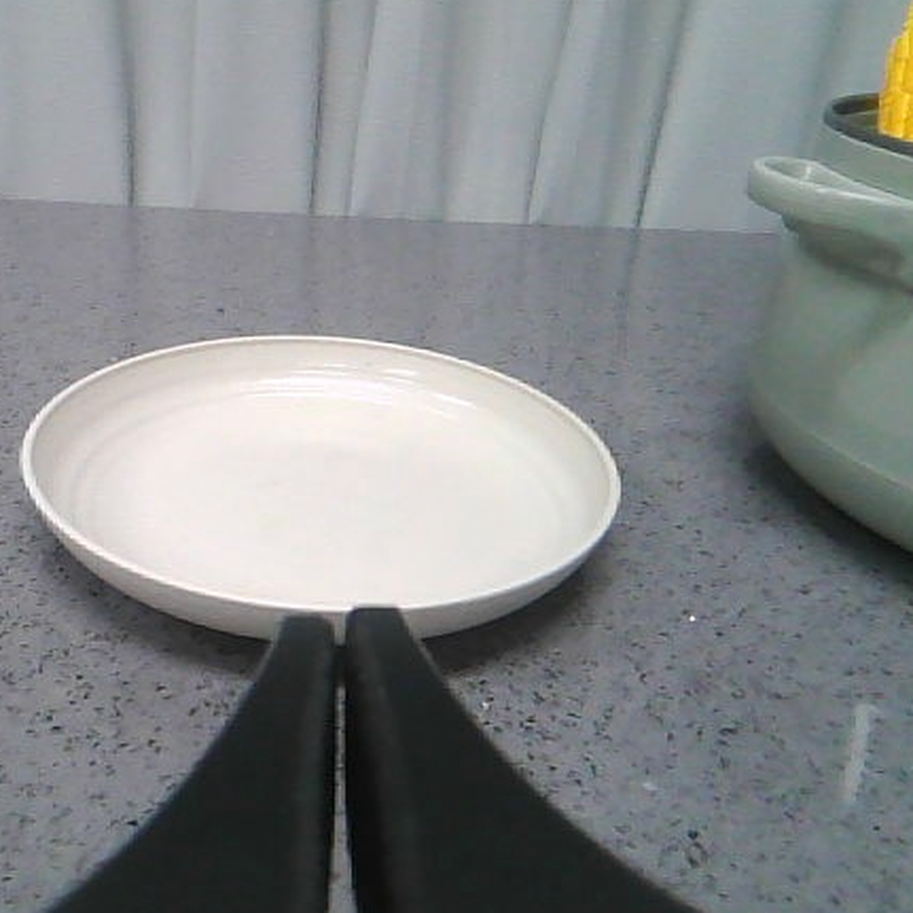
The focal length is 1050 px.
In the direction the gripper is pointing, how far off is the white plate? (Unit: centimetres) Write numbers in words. Twenty-four centimetres
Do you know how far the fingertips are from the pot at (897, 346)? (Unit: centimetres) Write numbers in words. Twenty-seven centimetres
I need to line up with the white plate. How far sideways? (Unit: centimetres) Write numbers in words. Left: three centimetres
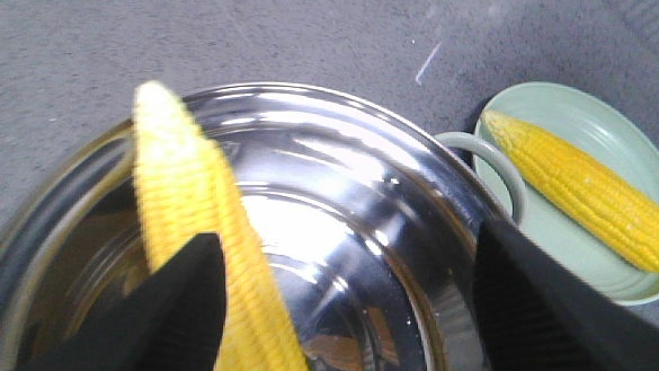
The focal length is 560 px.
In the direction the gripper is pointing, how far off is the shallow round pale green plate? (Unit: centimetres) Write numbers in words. Thirty-seven centimetres
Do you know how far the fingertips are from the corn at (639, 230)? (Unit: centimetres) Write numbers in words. Thirty-nine centimetres
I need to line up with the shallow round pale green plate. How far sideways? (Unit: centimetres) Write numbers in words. Right: twenty-one centimetres
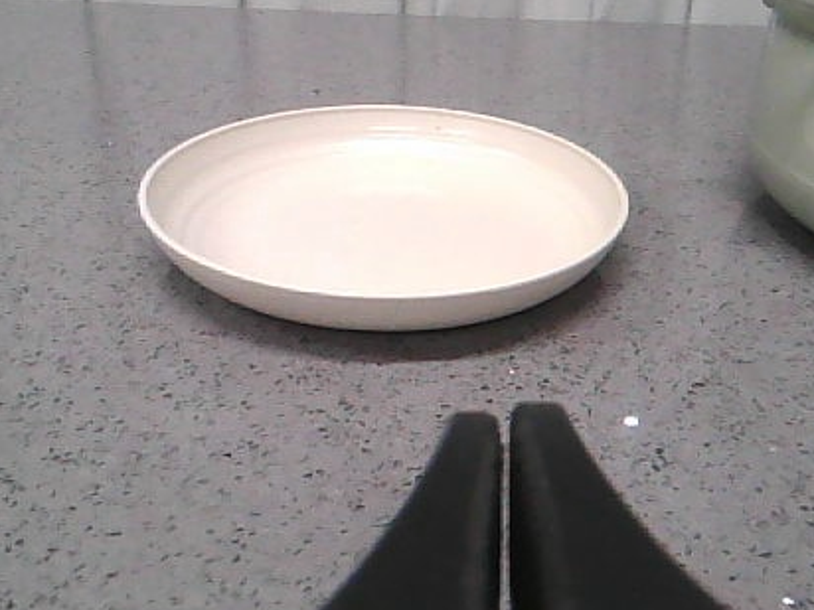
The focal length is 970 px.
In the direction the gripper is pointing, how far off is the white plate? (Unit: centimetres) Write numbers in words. Twenty-nine centimetres
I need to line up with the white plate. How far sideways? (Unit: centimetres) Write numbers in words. Left: five centimetres
